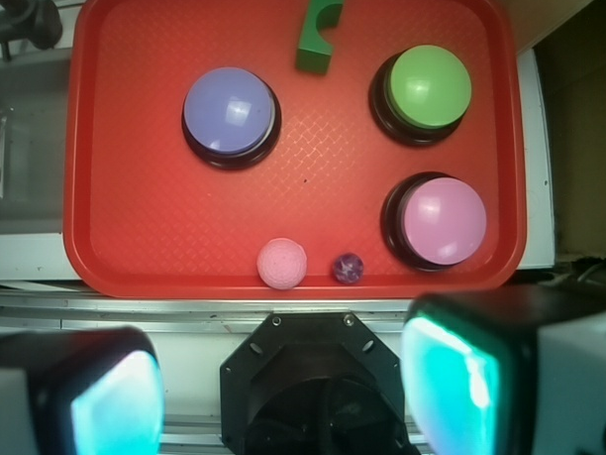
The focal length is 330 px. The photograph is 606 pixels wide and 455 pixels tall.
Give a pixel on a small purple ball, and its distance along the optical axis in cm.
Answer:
(349,269), 27.6 cm

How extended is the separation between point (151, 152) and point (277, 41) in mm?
154

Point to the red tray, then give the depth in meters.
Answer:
(133, 235), 0.277 meters

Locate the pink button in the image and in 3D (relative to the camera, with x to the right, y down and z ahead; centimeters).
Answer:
(444, 221), at (11.2, -0.5, 26.2)

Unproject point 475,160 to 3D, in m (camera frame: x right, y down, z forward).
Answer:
(0.160, -0.062, 0.304)

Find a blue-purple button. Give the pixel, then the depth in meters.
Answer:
[229, 111], 0.253 meters

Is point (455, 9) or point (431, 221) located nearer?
point (431, 221)

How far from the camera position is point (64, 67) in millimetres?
281

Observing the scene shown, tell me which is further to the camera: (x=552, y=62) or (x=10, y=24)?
(x=552, y=62)

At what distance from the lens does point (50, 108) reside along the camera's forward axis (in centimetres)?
27.8

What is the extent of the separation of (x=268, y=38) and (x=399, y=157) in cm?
16.3

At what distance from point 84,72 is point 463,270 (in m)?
0.385

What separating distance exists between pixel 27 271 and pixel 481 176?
0.426 metres

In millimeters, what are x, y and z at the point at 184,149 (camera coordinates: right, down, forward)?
(-105, -70, 285)

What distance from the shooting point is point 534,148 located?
313 millimetres

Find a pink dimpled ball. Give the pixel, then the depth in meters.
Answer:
(281,263), 0.263 meters

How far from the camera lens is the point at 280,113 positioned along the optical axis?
0.288 m

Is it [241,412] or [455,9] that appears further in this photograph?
[455,9]

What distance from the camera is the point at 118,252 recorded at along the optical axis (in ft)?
0.903

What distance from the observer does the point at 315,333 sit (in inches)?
10.52

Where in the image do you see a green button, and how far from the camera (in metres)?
(429, 85), 0.268 metres

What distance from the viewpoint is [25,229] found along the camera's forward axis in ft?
0.888

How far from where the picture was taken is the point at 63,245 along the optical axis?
256 mm
